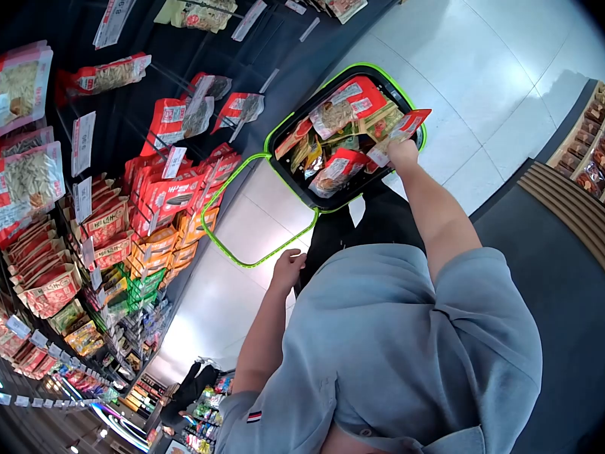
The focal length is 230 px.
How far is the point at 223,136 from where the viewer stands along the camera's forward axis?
3.569ft

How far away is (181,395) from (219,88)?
3.280m

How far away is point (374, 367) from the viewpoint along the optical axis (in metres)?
0.192

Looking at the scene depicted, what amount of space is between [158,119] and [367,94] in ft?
2.067

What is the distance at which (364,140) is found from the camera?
75.2 centimetres

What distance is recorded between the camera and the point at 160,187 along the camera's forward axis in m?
0.672

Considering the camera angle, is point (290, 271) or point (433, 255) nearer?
point (433, 255)

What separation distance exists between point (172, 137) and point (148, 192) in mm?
200

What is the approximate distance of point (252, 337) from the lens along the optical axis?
430mm

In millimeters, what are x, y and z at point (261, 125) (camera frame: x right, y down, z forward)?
(-197, -493, 1044)

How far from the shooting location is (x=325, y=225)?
94.8cm

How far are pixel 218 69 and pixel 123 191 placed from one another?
0.643m

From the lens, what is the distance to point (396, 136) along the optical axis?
573 mm

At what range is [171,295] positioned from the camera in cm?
199.6

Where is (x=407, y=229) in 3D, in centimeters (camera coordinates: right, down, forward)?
(26.5, 0.5, 54.5)

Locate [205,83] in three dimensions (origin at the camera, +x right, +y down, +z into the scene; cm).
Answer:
(-20.2, -30.3, 39.1)

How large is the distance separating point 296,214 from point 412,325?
114.6 cm

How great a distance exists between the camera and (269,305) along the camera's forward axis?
48.4cm

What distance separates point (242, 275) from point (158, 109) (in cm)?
152.5
